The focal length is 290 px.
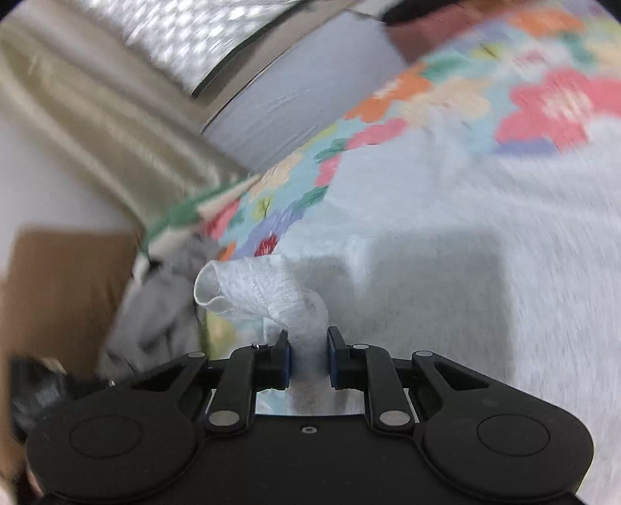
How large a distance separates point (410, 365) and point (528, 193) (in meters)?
0.175

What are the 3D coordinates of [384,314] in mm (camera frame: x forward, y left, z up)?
(207, -57, -32)

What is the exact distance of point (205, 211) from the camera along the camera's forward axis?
0.608 meters

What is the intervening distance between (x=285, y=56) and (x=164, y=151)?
469 mm

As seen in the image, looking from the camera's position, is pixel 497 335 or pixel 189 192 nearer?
pixel 497 335

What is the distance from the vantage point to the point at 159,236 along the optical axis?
619 mm

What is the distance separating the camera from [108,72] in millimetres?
597

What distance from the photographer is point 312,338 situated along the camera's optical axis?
129 millimetres

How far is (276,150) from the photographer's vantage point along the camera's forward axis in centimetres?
92.2

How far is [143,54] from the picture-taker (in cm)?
61.8

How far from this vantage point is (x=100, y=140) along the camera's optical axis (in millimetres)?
645

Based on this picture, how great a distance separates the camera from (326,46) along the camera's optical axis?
0.672 metres

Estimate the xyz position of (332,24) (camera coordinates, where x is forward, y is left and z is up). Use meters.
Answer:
(0.618, -0.073, 0.726)

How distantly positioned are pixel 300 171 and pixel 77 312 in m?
0.532

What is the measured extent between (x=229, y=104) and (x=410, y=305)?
35.30 inches

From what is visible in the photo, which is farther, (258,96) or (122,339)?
(258,96)

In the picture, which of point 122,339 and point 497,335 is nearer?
point 497,335

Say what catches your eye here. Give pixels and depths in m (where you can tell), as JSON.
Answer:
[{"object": "flowered cover", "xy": [407, 96], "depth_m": 0.382}, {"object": "light grey garment", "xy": [446, 233], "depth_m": 0.207}, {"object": "darker grey cloth", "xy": [155, 310], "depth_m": 0.420}, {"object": "beige curtain", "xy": [97, 117], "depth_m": 0.610}, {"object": "brown box", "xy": [58, 291]}]
